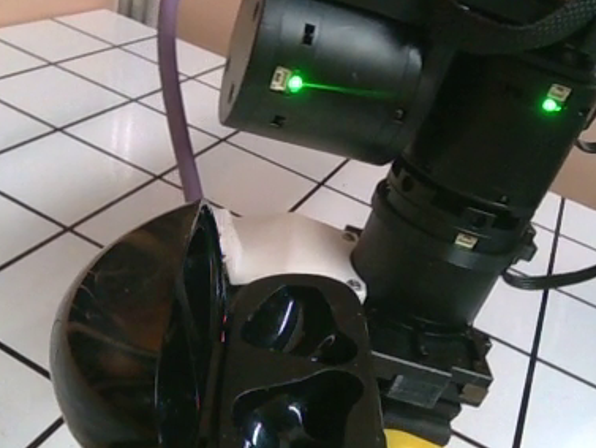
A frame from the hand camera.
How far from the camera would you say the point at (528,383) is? From the lens, the point at (528,383) is about 389 millimeters away.
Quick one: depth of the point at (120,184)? From where the picture was taken, the point at (120,184) is about 463 millimeters away.
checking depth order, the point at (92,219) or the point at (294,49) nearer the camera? The nearer to the camera, of the point at (92,219) and the point at (294,49), is the point at (294,49).
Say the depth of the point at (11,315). Relative to the camera, the point at (11,315) sits at a depth of 329 millimeters.
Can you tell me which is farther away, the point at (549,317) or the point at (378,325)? Between the point at (378,325) and the point at (549,317), the one that lies farther from the camera is the point at (549,317).
